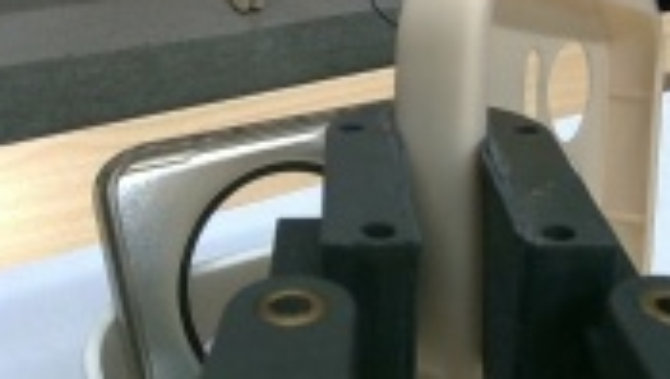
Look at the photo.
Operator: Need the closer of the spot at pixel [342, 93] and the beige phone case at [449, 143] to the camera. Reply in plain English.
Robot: The spot at pixel [342, 93] and the beige phone case at [449, 143] differ in depth, and the closer of them is the beige phone case at [449, 143].
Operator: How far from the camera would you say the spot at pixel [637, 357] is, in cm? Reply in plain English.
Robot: In camera coordinates, the spot at pixel [637, 357] has a depth of 6.5 cm.
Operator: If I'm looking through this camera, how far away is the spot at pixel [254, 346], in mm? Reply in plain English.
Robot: In this image, the depth of the spot at pixel [254, 346] is roughly 67 mm.
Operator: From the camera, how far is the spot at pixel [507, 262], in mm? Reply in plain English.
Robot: The estimated depth of the spot at pixel [507, 262] from the camera is 83 mm.
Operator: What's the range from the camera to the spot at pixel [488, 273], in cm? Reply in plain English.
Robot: Looking through the camera, the spot at pixel [488, 273] is about 9.4 cm away.
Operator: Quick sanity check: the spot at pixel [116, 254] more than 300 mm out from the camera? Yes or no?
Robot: no
